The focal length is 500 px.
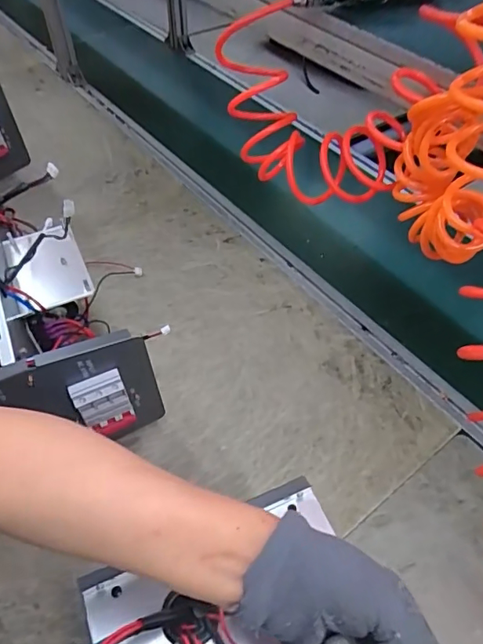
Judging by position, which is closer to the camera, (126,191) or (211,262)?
(211,262)

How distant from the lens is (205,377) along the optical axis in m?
0.734

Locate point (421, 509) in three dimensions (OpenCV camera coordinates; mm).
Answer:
(221, 230, 611)

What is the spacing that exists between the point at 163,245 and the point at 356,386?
428mm

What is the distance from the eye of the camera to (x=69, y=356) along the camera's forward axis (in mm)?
507

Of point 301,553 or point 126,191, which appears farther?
point 126,191

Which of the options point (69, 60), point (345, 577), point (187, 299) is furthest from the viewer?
point (69, 60)

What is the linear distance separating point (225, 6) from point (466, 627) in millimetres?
891

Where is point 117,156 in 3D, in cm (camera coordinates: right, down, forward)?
(-27.2, -36.3, 109.1)

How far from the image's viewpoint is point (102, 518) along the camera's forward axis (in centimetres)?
28.9

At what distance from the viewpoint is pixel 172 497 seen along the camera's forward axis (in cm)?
29.9

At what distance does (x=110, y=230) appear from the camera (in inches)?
36.86

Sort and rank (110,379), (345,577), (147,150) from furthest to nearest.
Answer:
1. (147,150)
2. (110,379)
3. (345,577)

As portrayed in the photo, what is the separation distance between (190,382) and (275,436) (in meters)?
0.147

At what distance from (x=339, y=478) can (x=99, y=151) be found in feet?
2.844

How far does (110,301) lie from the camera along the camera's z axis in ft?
2.730

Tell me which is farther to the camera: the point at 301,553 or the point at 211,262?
the point at 211,262

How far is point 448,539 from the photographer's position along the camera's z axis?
1.933 feet

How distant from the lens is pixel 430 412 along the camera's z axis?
0.693 meters

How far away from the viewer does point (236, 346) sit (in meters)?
0.760

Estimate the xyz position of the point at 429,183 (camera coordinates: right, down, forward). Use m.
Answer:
(0.191, -0.141, 0.497)

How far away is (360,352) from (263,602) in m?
0.523

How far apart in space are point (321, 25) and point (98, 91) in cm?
80.1
